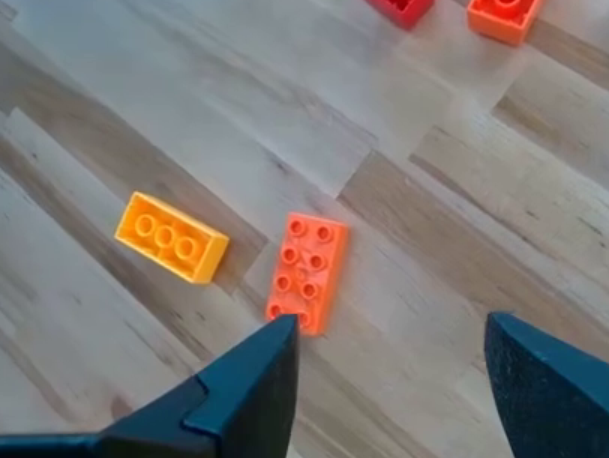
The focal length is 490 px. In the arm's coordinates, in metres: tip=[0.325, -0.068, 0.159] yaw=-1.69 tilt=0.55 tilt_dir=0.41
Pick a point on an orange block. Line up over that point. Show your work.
Orange block: pixel (309, 272)
Where the gripper would land: (460, 315)
Offset right in the image ≈ -0.079 m
Offset up in the image ≈ 0.024 m
Image right, in the arm's axes = (cos(yaw), sin(yaw)) = (cos(-1.69), sin(-1.69)) = (-0.119, -0.993)
Image up, in the arm's axes = (-sin(yaw), cos(yaw)) = (0.993, -0.119)
Move = offset right × image right + offset up × image up = -0.079 × (-0.119, -0.993) + 0.024 × (0.993, -0.119) = (0.033, 0.076) m
Goal = tip + move = (0.325, -0.068) + (0.033, 0.076) = (0.358, 0.008) m
Distance to move = √(0.033² + 0.076²) = 0.083 m
Already lined up (within 0.02 m)? 0.083 ≥ 0.02, so no
